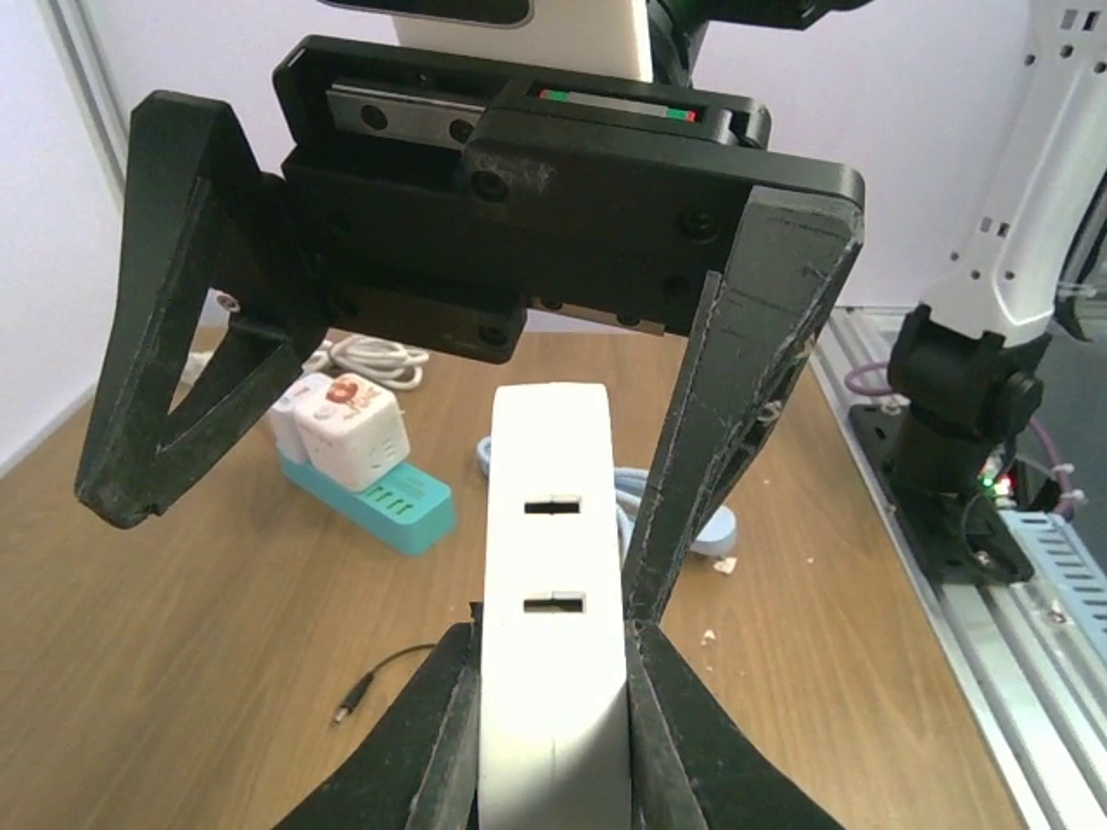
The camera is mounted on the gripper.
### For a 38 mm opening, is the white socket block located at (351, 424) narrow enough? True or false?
false

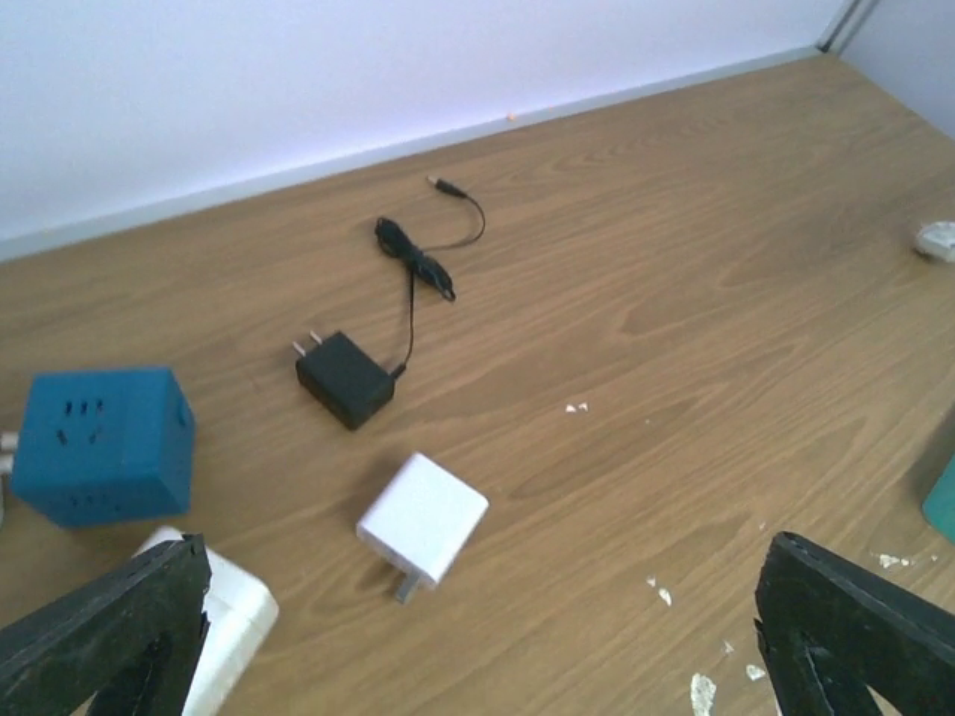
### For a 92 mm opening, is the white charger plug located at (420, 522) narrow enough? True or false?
true

